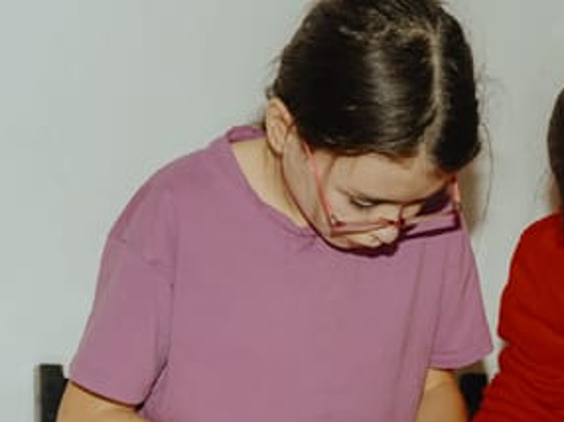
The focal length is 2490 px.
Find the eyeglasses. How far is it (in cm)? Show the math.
Position in the image: (401, 223)
Edge pixels: (318, 200), (458, 215)
Size in the image = √((458 - 318)² + (215 - 200)²) = 141 px
Real size ≈ 14.6 cm
Depth = focal length × real size / size in the image = 2490 × 14.6 / 141 = 257.8 cm
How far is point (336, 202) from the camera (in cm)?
235.9
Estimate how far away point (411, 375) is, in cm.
260.2
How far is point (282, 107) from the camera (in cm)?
238.4
